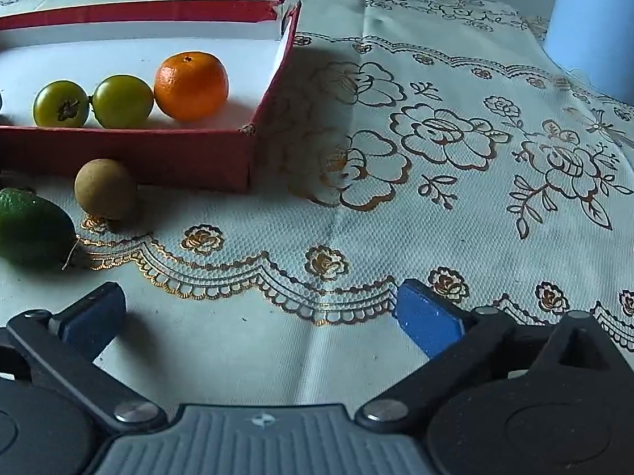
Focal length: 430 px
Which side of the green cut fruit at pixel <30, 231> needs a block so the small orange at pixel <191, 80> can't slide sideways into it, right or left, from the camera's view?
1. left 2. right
2
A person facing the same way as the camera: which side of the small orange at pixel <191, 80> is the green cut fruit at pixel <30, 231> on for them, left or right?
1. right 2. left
2
